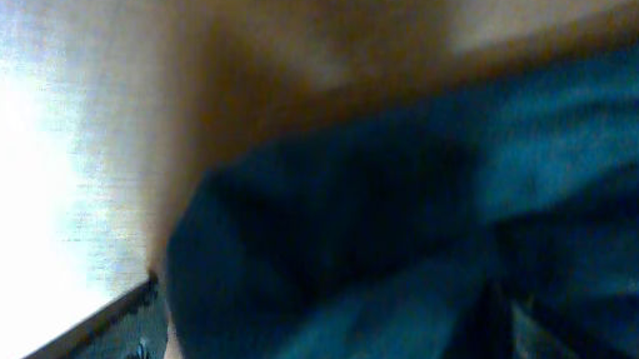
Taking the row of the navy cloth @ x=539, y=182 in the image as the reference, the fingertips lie below it.
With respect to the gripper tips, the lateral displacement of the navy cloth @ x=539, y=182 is 0.05m right.
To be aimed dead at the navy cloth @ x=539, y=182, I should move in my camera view up.
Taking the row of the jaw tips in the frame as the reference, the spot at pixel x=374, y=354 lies below it.
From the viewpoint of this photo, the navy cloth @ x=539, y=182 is 0.09m away.
